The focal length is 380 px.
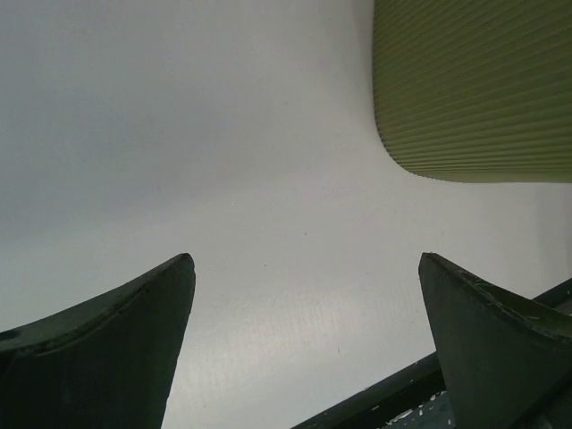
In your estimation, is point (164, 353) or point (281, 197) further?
point (281, 197)

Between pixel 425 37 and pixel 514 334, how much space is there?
0.204m

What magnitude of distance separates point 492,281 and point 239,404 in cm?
26.4

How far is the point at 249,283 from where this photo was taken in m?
0.264

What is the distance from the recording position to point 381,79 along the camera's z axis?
288 millimetres

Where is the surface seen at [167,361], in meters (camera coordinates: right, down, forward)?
(-0.037, 0.046, 0.122)

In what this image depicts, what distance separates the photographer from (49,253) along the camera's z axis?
0.218 metres

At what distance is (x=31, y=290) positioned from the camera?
21.4cm

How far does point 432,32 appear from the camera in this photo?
0.723 ft

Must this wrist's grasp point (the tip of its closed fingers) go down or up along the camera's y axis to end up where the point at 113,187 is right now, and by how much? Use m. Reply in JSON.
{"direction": "up", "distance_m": 0.034}

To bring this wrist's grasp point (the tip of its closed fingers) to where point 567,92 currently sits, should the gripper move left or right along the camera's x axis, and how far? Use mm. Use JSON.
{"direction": "right", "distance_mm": 110}

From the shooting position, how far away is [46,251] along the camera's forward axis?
21.7cm

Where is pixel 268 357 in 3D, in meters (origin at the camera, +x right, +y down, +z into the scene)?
(-0.012, 0.100, 0.270)

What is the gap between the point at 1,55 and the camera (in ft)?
0.685

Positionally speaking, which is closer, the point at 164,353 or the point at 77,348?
the point at 77,348

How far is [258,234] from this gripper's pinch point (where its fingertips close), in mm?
120

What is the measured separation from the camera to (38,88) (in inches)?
8.49

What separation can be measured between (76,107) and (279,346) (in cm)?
19.7

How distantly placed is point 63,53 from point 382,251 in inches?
9.88

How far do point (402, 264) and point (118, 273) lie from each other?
0.215 meters

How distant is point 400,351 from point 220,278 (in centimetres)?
17.0

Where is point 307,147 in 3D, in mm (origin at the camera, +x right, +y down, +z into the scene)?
(16, -49, 281)

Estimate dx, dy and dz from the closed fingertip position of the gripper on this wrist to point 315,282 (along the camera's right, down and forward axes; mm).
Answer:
(14, 32, 136)

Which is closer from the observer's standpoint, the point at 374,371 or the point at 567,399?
the point at 567,399

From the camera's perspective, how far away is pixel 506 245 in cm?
37.2

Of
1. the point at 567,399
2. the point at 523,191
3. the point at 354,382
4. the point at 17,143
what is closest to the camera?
the point at 567,399

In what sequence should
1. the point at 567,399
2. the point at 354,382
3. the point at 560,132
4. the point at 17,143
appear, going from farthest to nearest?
the point at 354,382 → the point at 17,143 → the point at 560,132 → the point at 567,399
